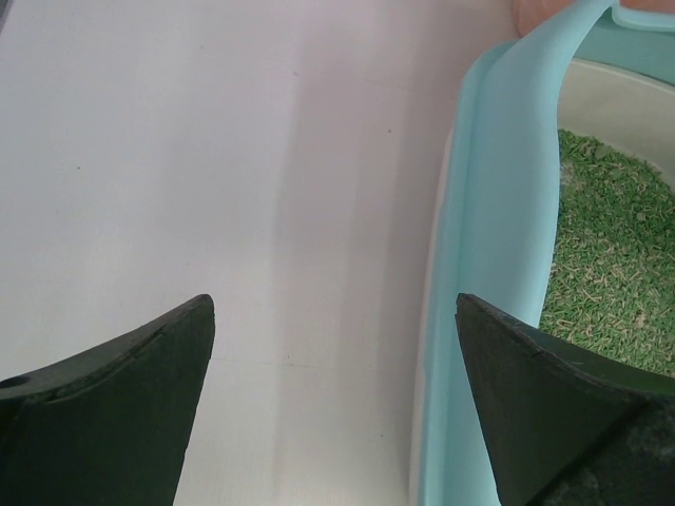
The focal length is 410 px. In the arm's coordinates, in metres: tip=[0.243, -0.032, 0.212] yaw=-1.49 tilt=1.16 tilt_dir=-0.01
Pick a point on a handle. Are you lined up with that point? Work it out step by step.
Handle: at (629, 18)
Spot straight below the gripper: (292, 342)
Gap right in the image ≈ 0.221 m
Gap up in the image ≈ 0.214 m
Image right, in the arm's axes = (cos(yaw), sin(yaw)) = (cos(-1.49), sin(-1.49)) = (0.081, -0.997)
Image up, in the arm's axes = (-sin(yaw), cos(yaw)) = (0.997, 0.081)
Move = gap right × image right + gap up × image up = 0.221 × (0.081, -0.997) + 0.214 × (0.997, 0.081) = (0.231, -0.203) m
Goal = tip + move = (0.243, -0.032) + (0.231, -0.203) = (0.474, -0.235) m
Length of the move = √(0.231² + (-0.203)²) = 0.308 m
Lined up (within 0.02 m)? 0.308 ≥ 0.02, so no
